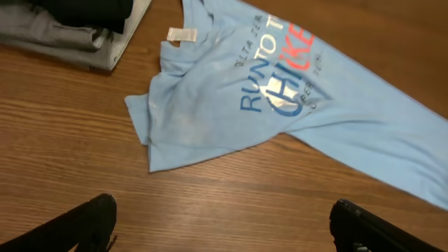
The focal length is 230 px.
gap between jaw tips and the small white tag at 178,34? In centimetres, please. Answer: 35.0 cm
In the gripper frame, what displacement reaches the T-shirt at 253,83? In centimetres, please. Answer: Right 4.5 cm, down 2.6 cm, forward 28.5 cm
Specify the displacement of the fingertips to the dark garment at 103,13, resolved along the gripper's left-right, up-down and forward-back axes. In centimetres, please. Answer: Left 15.1 cm, up 7.5 cm, forward 24.4 cm
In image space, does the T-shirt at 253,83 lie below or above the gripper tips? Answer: Above
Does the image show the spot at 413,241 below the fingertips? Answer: Yes
